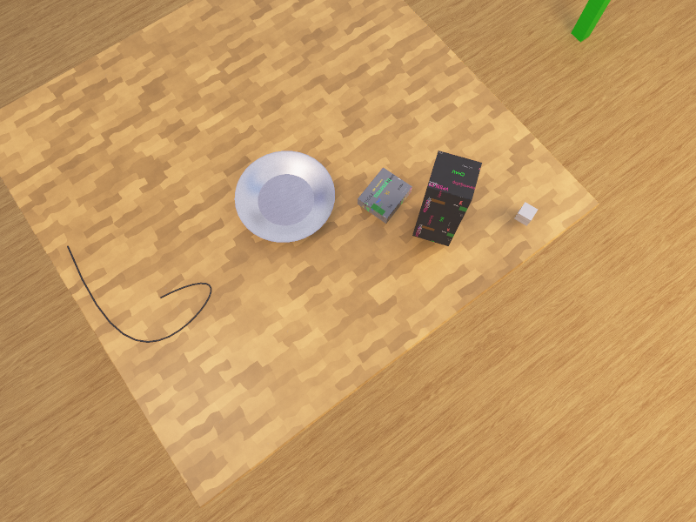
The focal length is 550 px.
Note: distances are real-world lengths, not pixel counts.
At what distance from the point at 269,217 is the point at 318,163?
0.15 meters

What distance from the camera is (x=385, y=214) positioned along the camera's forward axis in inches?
43.13

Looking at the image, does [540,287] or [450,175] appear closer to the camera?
[450,175]

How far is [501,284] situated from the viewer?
81.03 inches

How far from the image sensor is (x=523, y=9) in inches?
96.58

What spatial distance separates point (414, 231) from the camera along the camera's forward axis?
42.82 inches

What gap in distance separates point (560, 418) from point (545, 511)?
1.011ft

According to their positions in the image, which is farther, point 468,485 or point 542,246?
point 468,485

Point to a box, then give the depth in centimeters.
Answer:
(384, 195), 110.8 centimeters

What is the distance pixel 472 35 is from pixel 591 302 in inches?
49.45

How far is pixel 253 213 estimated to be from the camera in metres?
1.12

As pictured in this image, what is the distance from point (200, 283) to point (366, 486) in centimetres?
110.3

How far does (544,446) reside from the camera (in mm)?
1879

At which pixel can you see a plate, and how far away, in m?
(284, 197), 1.134 m

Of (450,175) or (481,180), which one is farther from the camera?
(481,180)

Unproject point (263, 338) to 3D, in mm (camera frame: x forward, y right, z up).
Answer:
(1047, -162, -149)

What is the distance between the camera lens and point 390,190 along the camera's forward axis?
1.11 meters

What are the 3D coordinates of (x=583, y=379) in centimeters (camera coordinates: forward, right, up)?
(194.8, 83.6, -42.2)

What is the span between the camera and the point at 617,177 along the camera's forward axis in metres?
2.19
